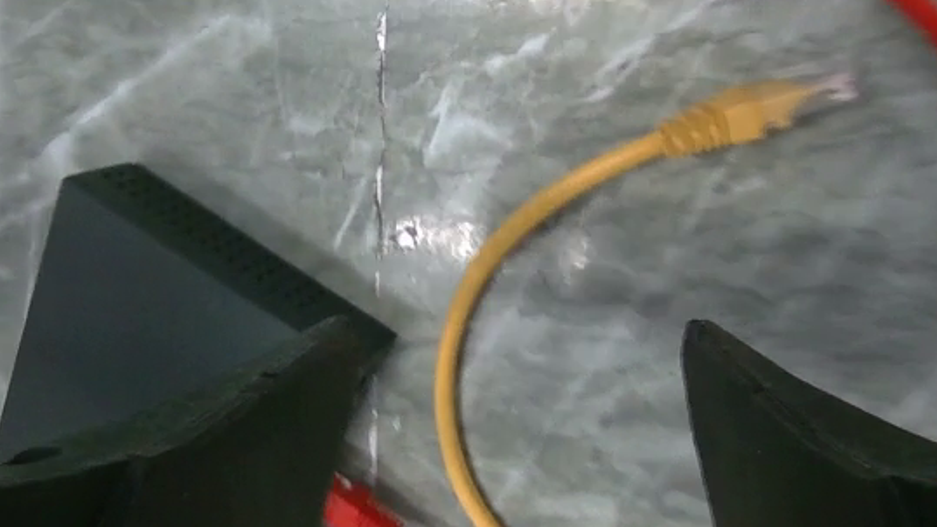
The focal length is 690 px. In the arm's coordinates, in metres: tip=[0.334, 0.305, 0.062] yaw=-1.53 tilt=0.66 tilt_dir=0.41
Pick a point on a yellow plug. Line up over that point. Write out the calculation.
Yellow plug: at (746, 112)
Where the gripper would land: (565, 281)
Gap right in the image ≈ 0.045 m
Gap up in the image ≈ 0.047 m
Image right, in the arm's axes = (cos(yaw), sin(yaw)) = (cos(-1.53), sin(-1.53)) = (0.041, -0.999)
Image up, in the arm's axes = (-sin(yaw), cos(yaw)) = (0.999, 0.041)
Move = gap right × image right + gap up × image up = 0.045 × (0.041, -0.999) + 0.047 × (0.999, 0.041) = (0.049, -0.043) m
Target = tip + move = (0.334, 0.305) + (0.049, -0.043) = (0.383, 0.262) m
Length of the move = √(0.049² + (-0.043)²) = 0.065 m
Lined up already (within 0.02 m)? 0.065 ≥ 0.02, so no
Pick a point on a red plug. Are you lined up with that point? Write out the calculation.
Red plug: at (357, 517)
Where the gripper would land: (565, 281)
Gap right in the image ≈ -0.062 m
Gap up in the image ≈ -0.078 m
Image right, in the arm's axes = (cos(yaw), sin(yaw)) = (cos(-1.53), sin(-1.53)) = (0.041, -0.999)
Image up, in the arm's axes = (-sin(yaw), cos(yaw)) = (0.999, 0.041)
Move = gap right × image right + gap up × image up = -0.062 × (0.041, -0.999) + (-0.078) × (0.999, 0.041) = (-0.080, 0.059) m
Target = tip + move = (0.334, 0.305) + (-0.080, 0.059) = (0.254, 0.364) m
Length of the move = √((-0.080)² + 0.059²) = 0.099 m
Lined up (within 0.02 m)? 0.099 ≥ 0.02, so no
